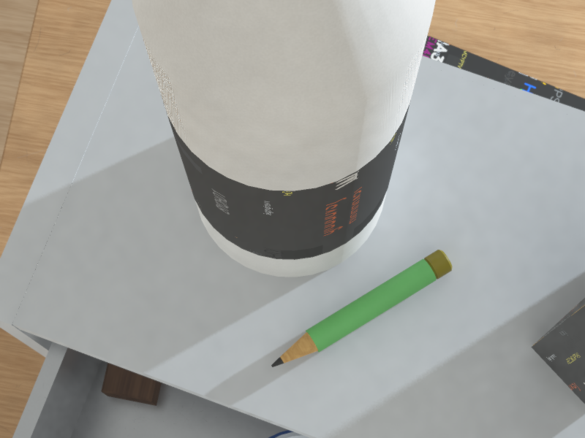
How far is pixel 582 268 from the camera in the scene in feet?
1.923

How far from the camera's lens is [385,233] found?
590 millimetres

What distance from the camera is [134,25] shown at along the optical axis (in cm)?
61.4

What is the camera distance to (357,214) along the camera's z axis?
0.508m

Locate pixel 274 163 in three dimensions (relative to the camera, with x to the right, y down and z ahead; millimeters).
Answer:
(-6, -17, 402)

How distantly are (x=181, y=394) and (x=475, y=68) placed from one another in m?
0.588

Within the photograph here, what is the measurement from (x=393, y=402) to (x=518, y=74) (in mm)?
679

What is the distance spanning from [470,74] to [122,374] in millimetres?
242

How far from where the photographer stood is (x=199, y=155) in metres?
0.434

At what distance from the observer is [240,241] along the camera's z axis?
1.757 feet

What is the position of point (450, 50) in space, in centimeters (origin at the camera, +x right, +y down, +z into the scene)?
(14.7, -15.6, 120.1)

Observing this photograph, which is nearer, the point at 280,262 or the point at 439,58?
the point at 280,262

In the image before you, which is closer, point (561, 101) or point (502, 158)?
point (502, 158)

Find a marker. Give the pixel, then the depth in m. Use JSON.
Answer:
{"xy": [368, 306], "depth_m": 0.571}

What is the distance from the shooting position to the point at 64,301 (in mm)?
584

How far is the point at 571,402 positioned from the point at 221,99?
0.924 ft

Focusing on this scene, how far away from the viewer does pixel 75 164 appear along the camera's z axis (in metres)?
0.598

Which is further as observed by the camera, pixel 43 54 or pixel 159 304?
pixel 43 54
